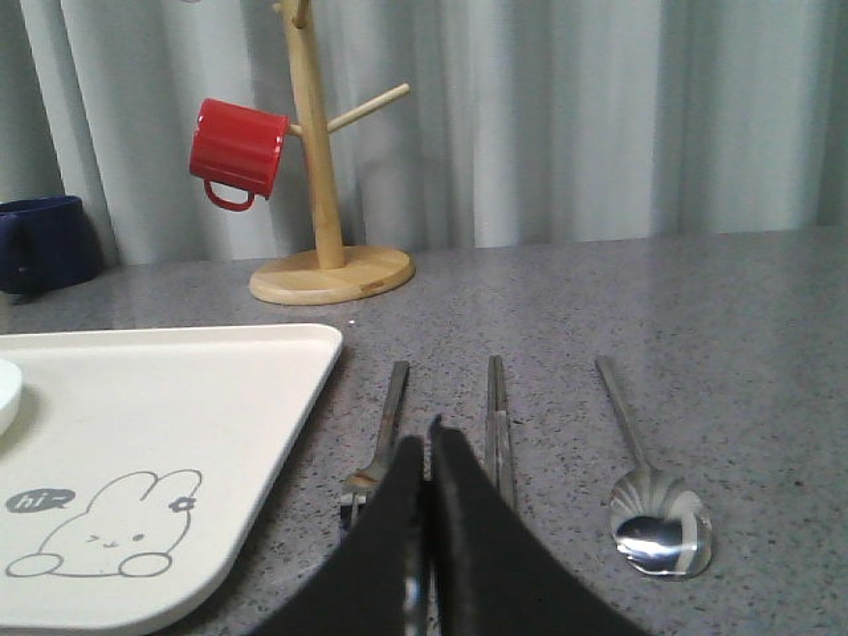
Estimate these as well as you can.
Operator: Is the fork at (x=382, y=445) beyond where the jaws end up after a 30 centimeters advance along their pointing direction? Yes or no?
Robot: No
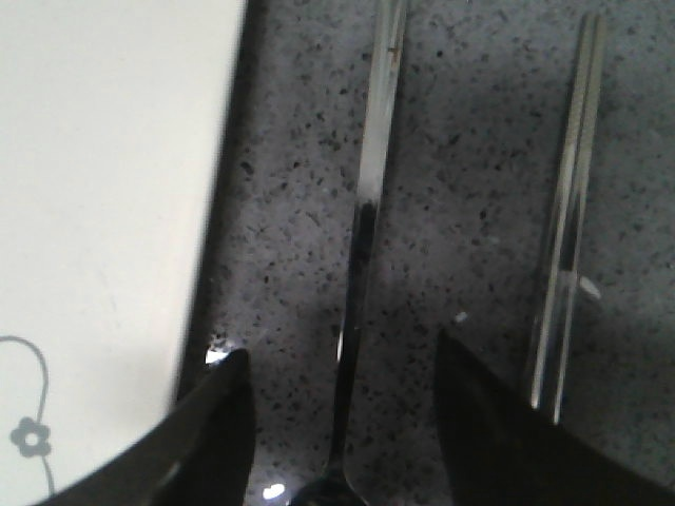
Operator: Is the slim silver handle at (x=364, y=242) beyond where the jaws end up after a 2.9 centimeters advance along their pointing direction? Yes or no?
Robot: Yes
